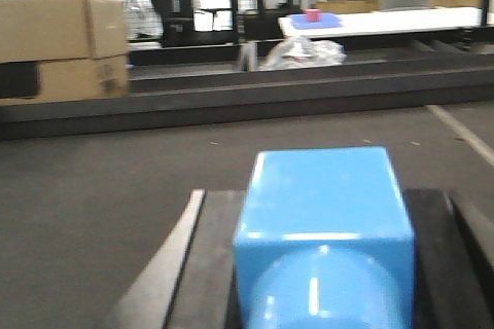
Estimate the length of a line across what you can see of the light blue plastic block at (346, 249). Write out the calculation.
True size ≈ 2.8 cm
Edge pixels: (235, 249), (414, 249)
Size in pixels = 414 − 235 = 179 px
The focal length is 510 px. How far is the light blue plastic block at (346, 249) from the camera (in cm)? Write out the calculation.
Depth = focal length × true size ÷ size in pixels = 510 × 2.8 ÷ 179 = 8.0 cm
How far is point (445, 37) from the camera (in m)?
2.086
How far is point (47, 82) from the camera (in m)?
1.030
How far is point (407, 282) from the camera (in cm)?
8.2
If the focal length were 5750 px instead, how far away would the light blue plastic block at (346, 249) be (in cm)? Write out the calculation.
Depth = focal length × true size ÷ size in pixels = 5750 × 2.8 ÷ 179 = 89.9 cm
